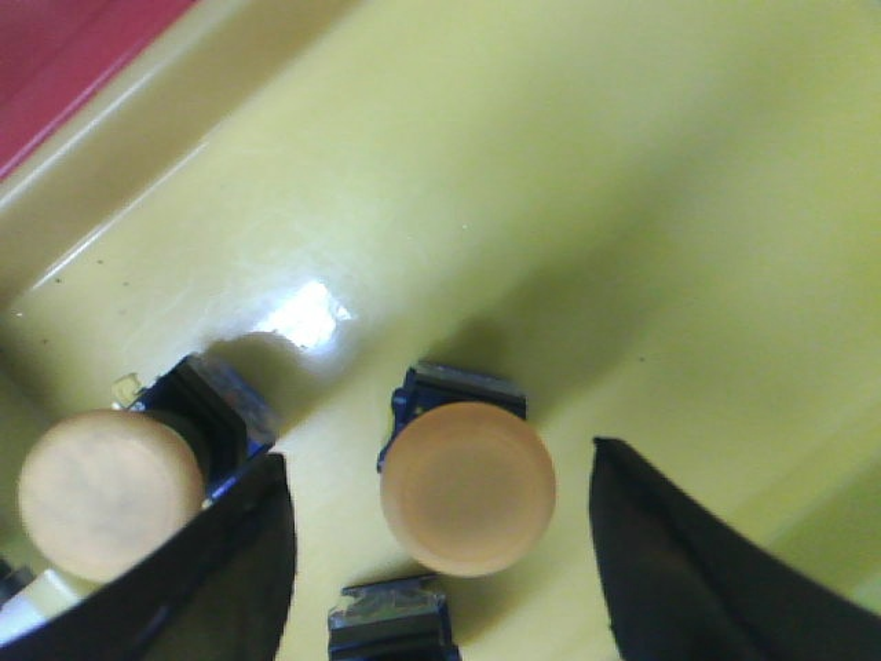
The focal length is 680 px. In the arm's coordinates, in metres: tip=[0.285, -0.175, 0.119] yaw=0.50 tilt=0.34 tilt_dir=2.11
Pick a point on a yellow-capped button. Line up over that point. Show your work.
Yellow-capped button: pixel (468, 485)
Spot straight below the gripper: (454, 458)
Offset right in the image: about 0.003 m
Offset up in the image: about -0.006 m
Image right, in the arm's axes = (cos(yaw), sin(yaw)) = (cos(0.50), sin(0.50)) = (0.878, 0.479)
Image up, in the arm's axes = (-sin(yaw), cos(yaw)) = (-0.479, 0.878)
Move = offset right * image right + offset up * image up = 0.003 * (0.878, 0.479) + (-0.006) * (-0.479, 0.878) = (0.006, -0.004) m
New position = tip + move = (0.285, -0.175) + (0.006, -0.004) = (0.291, -0.179) m
Length of the move = sqrt(0.006^2 + (-0.004)^2) = 0.007 m
Lined up before moving (within 0.02 m)? 0.007 < 0.02, so yes
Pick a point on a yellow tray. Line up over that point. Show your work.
Yellow tray: pixel (592, 181)
Spot straight below the gripper: (454, 458)
Offset right in the image: about 0.046 m
Offset up in the image: about 0.072 m
Image right, in the arm's axes = (cos(yaw), sin(yaw)) = (cos(0.50), sin(0.50)) = (0.878, 0.479)
Image up, in the arm's axes = (-sin(yaw), cos(yaw)) = (-0.479, 0.878)
Move = offset right * image right + offset up * image up = 0.046 * (0.878, 0.479) + 0.072 * (-0.479, 0.878) = (0.006, 0.085) m
New position = tip + move = (0.285, -0.175) + (0.006, 0.085) = (0.291, -0.090) m
Length of the move = sqrt(0.006^2 + 0.085^2) = 0.085 m
Lined up before moving (within 0.02 m)? 0.085 >= 0.02, so no
